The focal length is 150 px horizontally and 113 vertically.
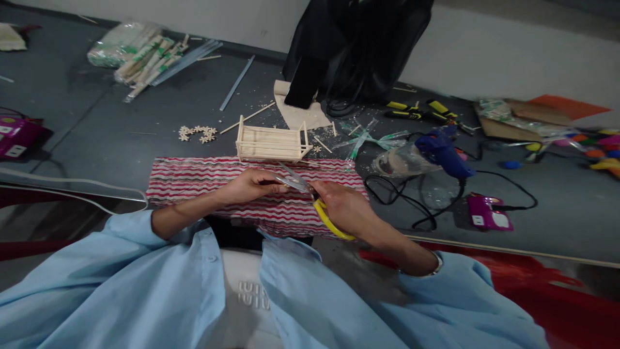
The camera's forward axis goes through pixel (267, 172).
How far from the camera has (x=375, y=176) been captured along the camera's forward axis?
37.1 centimetres

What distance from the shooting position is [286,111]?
40.8 cm

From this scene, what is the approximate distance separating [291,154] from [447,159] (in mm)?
260

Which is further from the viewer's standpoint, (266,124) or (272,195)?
(266,124)

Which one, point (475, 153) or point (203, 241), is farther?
point (475, 153)

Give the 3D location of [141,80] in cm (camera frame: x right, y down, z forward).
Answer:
(-30.6, -29.7, 37.3)

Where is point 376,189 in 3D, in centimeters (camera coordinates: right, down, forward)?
(25.8, 5.0, 36.5)

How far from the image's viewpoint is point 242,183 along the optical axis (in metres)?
0.253

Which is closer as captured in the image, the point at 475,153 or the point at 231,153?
the point at 231,153

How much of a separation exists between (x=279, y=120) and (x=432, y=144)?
303mm

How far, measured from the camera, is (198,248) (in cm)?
21.8

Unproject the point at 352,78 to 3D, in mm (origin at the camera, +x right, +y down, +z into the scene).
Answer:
(213, -314, 384)

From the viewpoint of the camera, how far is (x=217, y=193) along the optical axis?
10.22 inches

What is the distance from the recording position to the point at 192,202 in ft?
0.841

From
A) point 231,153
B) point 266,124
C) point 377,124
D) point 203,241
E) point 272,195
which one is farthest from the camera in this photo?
point 377,124

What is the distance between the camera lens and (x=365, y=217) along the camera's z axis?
233 mm

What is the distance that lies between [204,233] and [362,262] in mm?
1195

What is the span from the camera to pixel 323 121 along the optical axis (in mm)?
411

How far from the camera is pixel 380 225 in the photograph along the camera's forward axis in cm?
23.0

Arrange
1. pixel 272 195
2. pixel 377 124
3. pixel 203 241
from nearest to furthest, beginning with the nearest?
pixel 203 241 < pixel 272 195 < pixel 377 124

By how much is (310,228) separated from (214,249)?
187 mm

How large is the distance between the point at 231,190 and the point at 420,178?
48.0 centimetres

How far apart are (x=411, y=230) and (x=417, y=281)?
0.166 metres
